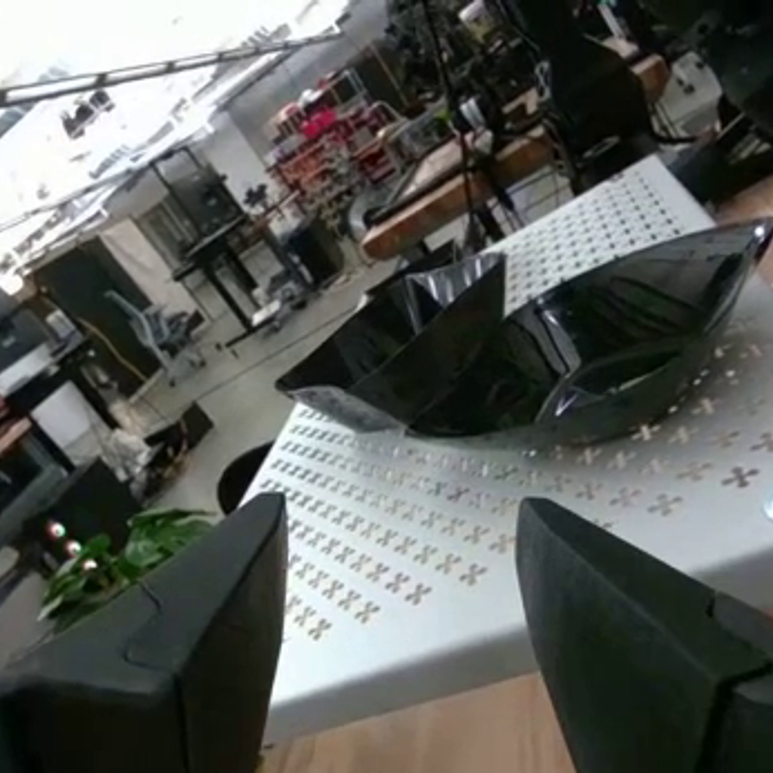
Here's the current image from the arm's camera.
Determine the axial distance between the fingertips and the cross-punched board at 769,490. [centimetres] 5.7 cm.
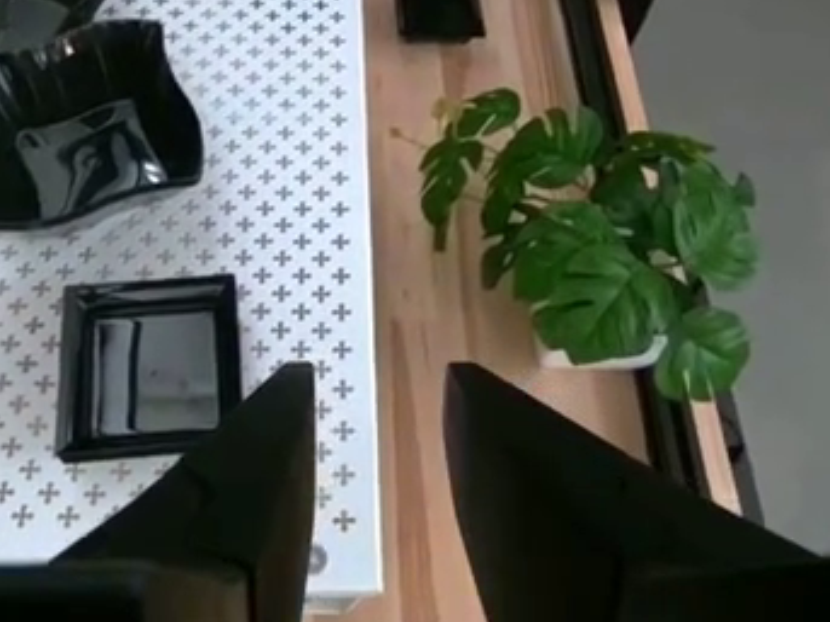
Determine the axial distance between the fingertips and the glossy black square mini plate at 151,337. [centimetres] 16.0 cm.
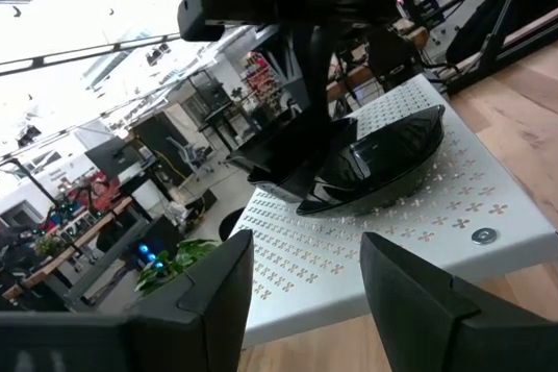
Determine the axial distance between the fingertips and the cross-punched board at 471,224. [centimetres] 6.2 cm.
